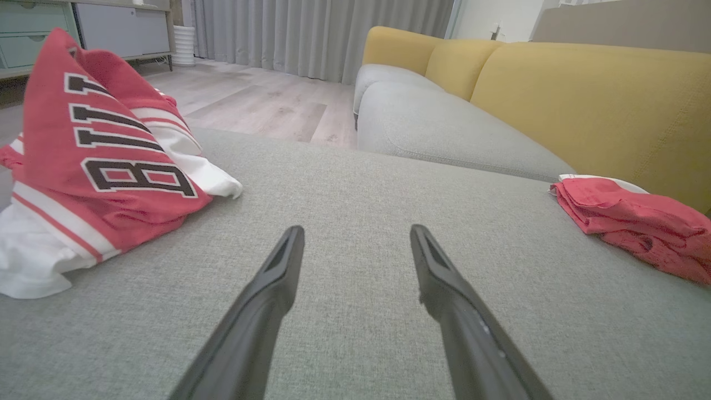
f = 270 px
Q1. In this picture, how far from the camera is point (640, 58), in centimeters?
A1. 66.3 cm

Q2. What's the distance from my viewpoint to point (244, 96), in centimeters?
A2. 209.3 cm

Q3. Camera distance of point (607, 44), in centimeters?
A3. 106.3 cm

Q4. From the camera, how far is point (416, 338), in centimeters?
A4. 17.8 cm

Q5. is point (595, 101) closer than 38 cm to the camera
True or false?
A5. False

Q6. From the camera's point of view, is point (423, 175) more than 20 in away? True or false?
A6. False

